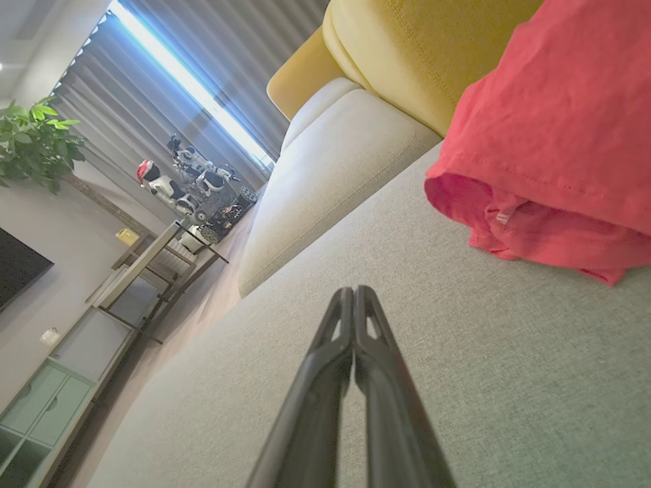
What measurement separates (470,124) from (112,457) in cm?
64.0

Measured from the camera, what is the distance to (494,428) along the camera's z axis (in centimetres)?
15.4

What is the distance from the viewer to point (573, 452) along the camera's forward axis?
0.420 ft

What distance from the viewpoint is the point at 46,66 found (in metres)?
3.41

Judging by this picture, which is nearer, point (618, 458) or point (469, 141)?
point (618, 458)

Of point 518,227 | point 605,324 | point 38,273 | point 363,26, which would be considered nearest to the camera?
point 605,324

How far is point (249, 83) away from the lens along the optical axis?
3577 mm

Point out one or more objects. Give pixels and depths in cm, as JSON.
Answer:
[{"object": "plant", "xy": [33, 142], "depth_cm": 291.3}]

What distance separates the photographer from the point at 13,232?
2663mm

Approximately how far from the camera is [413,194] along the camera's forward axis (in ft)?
1.19

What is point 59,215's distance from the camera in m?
3.06

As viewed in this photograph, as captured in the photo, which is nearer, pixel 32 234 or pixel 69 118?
pixel 32 234

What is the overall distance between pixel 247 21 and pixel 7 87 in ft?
7.91

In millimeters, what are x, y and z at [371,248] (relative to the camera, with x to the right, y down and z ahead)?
(48, 5, 341)

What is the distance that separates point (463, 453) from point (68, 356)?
103.52 inches

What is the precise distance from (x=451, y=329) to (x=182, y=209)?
12.831ft

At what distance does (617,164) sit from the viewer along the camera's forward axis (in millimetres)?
147

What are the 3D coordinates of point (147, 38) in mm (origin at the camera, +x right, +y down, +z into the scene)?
(-1673, -1938, 3371)
